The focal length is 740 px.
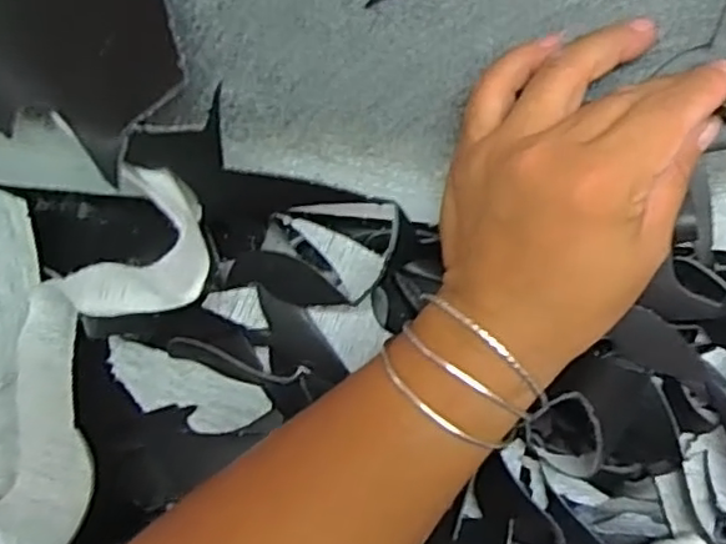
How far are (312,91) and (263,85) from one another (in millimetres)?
21

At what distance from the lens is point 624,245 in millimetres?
246

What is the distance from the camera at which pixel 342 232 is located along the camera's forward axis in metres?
0.34

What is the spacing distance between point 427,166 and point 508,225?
6.8 cm

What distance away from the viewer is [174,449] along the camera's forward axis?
1.285 ft

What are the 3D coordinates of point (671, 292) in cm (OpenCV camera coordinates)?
(13.1, 0.9, 29.3)

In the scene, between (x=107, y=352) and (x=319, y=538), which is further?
(x=107, y=352)

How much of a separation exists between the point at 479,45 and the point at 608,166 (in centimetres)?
9.5

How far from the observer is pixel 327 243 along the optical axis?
0.34 m

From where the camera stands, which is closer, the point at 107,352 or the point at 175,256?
the point at 175,256

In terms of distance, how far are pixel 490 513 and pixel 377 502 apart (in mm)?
78

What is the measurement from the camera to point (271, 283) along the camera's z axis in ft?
1.11

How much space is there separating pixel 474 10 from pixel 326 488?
19.6cm

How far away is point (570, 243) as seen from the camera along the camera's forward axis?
244 millimetres

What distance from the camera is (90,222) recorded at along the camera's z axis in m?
0.38

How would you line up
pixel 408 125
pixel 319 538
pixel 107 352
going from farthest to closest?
pixel 107 352 > pixel 408 125 > pixel 319 538

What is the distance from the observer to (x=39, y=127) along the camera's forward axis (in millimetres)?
339

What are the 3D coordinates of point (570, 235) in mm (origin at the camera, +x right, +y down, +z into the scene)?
(72, -13, 242)

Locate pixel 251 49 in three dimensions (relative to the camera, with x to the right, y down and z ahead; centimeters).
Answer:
(-4.5, -9.6, 32.0)

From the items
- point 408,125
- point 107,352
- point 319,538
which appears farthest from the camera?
point 107,352

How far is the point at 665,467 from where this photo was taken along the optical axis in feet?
1.07

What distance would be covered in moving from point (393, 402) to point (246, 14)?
0.17 m
